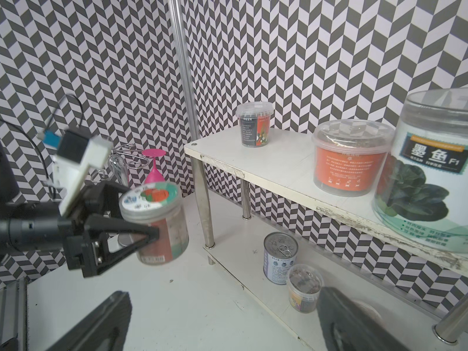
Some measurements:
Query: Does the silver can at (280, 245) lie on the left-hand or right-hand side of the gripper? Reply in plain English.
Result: Right for the silver can at (280, 245).
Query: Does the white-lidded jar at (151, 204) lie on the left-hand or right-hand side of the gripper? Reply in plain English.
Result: Left for the white-lidded jar at (151, 204).
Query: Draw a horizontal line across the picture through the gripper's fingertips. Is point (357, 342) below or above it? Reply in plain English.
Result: Point (357, 342) appears below the gripper's fingertips in the picture.
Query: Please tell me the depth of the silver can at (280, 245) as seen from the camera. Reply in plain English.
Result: Roughly 17.0 inches from the viewpoint.
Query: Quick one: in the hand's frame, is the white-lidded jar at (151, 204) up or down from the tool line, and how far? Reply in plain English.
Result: It's 1.7 inches down.
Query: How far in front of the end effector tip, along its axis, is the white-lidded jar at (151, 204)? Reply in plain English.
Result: Around 5.7 inches forward.
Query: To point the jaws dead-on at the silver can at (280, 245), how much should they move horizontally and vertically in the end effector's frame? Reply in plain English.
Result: It's 5.6 inches right and 8.6 inches down in the gripper's frame.
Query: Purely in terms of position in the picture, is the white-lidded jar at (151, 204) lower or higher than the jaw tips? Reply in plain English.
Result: The white-lidded jar at (151, 204) is higher in the picture.
